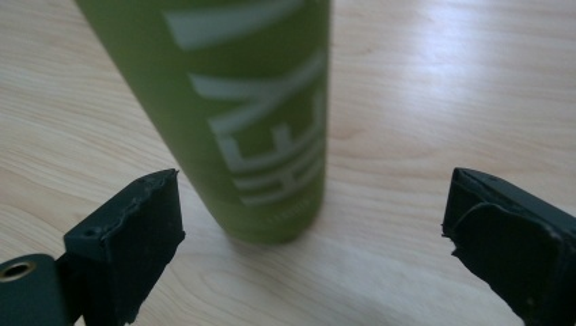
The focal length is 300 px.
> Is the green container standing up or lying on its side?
The green container is standing upright.
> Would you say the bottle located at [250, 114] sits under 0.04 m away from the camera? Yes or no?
No.
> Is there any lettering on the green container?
Yes, pale lettering.
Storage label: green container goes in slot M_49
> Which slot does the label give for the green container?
The label says it goes in slot M_49.
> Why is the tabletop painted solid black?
It isn't; it's light wood-grained.
